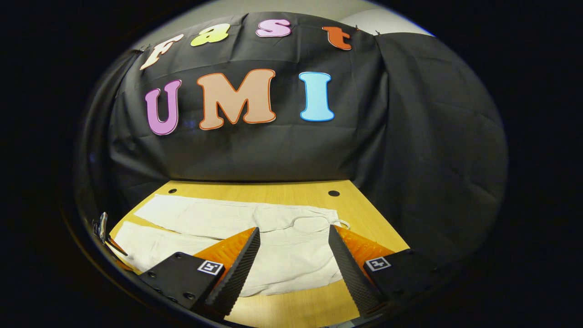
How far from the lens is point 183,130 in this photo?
0.51 meters

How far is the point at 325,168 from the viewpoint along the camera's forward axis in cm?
70.5

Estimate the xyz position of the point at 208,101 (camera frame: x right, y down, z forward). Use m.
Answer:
(-0.349, -0.314, 0.479)

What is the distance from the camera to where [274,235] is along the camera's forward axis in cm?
35.9

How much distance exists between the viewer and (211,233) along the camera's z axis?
337 mm

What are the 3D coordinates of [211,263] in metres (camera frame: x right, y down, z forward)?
(-0.054, 0.074, 0.066)

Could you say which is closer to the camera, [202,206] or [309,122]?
[202,206]

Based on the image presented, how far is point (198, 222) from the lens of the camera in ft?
1.24

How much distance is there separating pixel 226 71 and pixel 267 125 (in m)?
0.35

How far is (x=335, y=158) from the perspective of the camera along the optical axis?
688mm

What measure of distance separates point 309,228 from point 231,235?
221 millimetres

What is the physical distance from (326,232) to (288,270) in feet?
0.53

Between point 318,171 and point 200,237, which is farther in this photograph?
point 318,171

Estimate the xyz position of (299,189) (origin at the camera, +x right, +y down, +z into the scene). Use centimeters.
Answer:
(3.7, 11.2, 65.2)

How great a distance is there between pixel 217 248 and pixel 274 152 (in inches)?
22.00

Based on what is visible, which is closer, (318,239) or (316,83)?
(318,239)

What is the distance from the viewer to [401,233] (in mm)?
560

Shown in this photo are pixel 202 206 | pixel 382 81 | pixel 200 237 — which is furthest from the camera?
pixel 382 81

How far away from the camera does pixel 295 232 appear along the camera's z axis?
1.207 ft

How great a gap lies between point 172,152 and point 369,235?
0.91 meters

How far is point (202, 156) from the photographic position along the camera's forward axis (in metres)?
0.59

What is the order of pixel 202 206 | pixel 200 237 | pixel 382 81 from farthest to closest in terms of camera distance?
1. pixel 382 81
2. pixel 202 206
3. pixel 200 237

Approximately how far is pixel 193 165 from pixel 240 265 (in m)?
0.69
